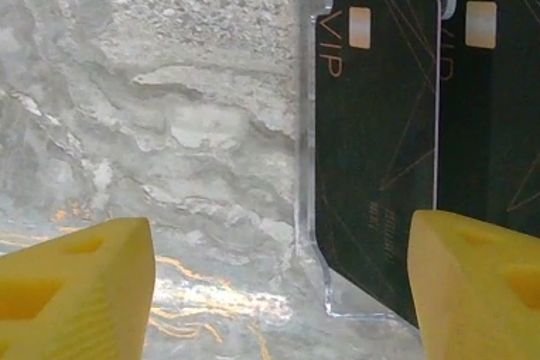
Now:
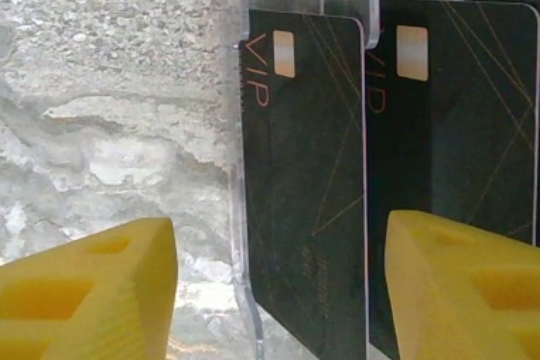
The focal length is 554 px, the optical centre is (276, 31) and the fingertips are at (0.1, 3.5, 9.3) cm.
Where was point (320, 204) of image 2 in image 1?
[390, 161]
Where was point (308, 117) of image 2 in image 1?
[380, 86]
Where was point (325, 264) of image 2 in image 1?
[393, 215]
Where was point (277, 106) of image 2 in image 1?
[349, 76]
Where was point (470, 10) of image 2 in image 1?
out of view
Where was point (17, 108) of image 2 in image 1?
[110, 73]
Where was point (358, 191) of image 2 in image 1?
[423, 150]
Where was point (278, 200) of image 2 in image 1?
[347, 162]
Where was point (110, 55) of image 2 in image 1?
[195, 29]
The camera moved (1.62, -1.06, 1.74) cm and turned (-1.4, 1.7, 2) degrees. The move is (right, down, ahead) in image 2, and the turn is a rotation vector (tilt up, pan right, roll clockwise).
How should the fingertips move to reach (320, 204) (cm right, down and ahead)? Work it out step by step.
In image 1: (390, 161)
Lens distortion: small
Without the rotation = (390, 161) rotated by (1.4, -1.7, -2) degrees = (377, 142)
Shift in y = 142 - 204 = -62 px
Pixels from centre = 142 - 31 = 111 px
Depth = (focal length · move down - pixels from centre · move ahead) / shift = (554 · (-1.06) - 111 · 1.74) / (-62) = (-587.24 - 193.14) / (-62) = -780.38 / (-62) = 12.6 cm
Right of the camera = (x - centre x) · depth / focal length = (320 - 276) · 12.6 / 554 = 1.0 cm
Down from the camera = (y - centre y) · depth / focal length = (204 - 31) · 12.6 / 554 = 3.9 cm
Offset = (right, down, depth) - fingertips = (1.0, 3.9, 12.6) - (0.1, 3.5, 9.3) = (0.9, 0.4, 3.3) cm
Would the fingertips close on that exact spot? no
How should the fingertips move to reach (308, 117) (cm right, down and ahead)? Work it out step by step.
In image 1: (380, 86)
Lens distortion: small
Without the rotation = (380, 86) rotated by (1.4, -1.7, -2) degrees = (364, 69)
Shift in x = 364 - 308 = 56 px
Pixels from centre = 364 - 276 = 88 px
Depth = (focal length · move right - pixels from centre · move ahead) / shift = (554 · 1.62 - 88 · 1.74) / 56 = (897.48 - 153.12) / 56 = 744.36 / 56 = 13.3 cm
Right of the camera = (x - centre x) · depth / focal length = (308 - 276) · 13.3 / 554 = 0.8 cm
Down from the camera = (y - centre y) · depth / focal length = (117 - 31) · 13.3 / 554 = 2.1 cm
Offset = (right, down, depth) - fingertips = (0.8, 2.1, 13.3) - (0.1, 3.5, 9.3) = (0.7, -1.4, 4.0) cm
Would the fingertips close on that exact spot? no
